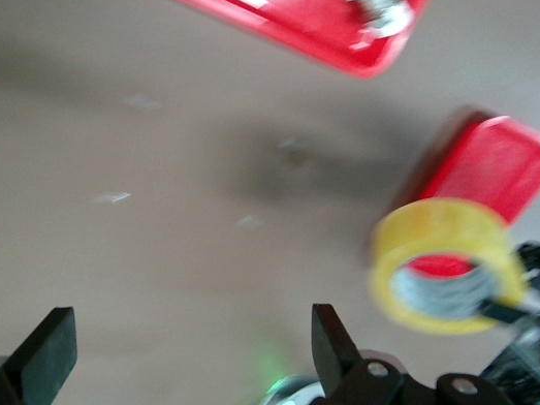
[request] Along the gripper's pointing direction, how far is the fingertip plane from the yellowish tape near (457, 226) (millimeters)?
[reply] Around 184 mm.
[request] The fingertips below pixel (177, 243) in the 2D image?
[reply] Yes.
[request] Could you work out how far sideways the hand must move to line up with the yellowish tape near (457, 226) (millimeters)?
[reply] 218 mm right.
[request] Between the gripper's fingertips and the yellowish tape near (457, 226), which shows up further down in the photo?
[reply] The gripper's fingertips.
